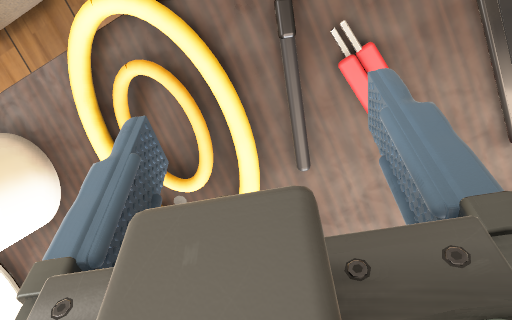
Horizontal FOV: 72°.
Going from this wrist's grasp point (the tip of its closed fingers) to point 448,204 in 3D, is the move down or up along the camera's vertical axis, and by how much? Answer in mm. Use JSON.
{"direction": "down", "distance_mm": 28}

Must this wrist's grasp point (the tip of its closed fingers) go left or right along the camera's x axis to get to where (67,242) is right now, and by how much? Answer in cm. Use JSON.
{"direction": "left", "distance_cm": 5.6}

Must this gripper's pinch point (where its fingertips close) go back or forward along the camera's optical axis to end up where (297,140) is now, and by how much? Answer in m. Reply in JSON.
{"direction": "forward", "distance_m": 0.265}

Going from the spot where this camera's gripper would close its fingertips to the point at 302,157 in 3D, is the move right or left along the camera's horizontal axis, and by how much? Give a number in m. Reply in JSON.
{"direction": "right", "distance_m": 0.055}

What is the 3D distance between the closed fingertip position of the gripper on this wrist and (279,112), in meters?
0.28

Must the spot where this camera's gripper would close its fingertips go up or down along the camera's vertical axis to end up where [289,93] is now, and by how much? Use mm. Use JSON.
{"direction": "up", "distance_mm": 60}

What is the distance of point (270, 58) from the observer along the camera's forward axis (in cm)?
41.8

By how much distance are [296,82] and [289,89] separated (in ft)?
0.04

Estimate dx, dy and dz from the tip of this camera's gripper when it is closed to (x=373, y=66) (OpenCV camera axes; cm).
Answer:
(12.9, -8.6, 23.4)

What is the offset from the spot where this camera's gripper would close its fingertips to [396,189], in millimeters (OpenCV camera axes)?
(47, 28, -35)

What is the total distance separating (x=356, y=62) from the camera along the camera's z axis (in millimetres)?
391

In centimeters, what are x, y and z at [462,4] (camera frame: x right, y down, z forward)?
(21.8, -16.4, 37.3)

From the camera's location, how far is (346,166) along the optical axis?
0.44 metres

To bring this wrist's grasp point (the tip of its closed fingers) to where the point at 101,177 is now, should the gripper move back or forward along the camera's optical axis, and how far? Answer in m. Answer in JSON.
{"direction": "back", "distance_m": 0.034}

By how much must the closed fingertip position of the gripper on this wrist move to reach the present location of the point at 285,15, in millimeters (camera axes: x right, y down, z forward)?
(31, -140, 229)

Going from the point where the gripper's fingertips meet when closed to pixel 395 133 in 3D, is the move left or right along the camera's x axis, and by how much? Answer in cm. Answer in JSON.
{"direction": "right", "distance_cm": 4.2}

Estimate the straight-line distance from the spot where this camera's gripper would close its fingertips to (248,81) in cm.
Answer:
28.2

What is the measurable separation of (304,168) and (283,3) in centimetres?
18.8

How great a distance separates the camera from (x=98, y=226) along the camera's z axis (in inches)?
4.17
